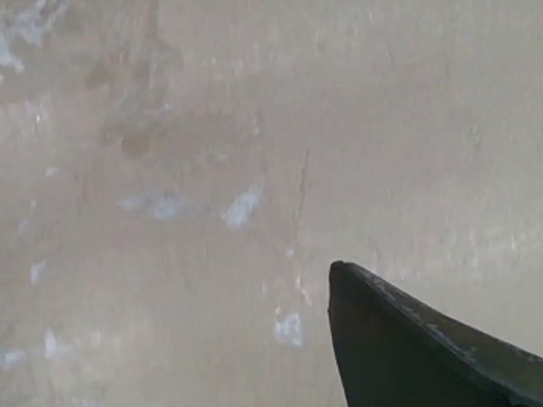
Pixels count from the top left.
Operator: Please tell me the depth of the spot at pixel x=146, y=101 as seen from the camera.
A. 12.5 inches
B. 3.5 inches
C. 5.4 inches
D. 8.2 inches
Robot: A.
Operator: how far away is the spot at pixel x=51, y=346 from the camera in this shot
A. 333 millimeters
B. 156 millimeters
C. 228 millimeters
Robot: A.
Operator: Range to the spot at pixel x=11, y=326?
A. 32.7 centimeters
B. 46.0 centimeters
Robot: A.
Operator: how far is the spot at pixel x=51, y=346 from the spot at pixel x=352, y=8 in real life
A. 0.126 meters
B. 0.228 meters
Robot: B.
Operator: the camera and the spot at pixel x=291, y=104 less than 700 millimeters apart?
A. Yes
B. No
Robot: A.
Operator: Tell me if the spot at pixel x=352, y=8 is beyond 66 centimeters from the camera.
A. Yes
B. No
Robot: B.
